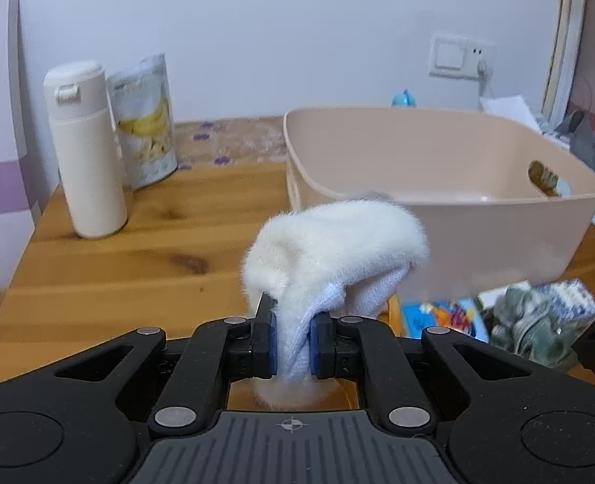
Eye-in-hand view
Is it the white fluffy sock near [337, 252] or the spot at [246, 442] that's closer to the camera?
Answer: The spot at [246, 442]
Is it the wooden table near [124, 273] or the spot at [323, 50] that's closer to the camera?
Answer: The wooden table near [124, 273]
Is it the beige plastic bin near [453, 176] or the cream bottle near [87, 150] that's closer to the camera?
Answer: The cream bottle
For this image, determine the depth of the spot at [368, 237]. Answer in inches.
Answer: 5.3 inches
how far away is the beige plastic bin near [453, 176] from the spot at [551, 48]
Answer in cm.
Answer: 67.4 centimetres
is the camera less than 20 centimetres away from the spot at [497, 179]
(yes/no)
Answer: No
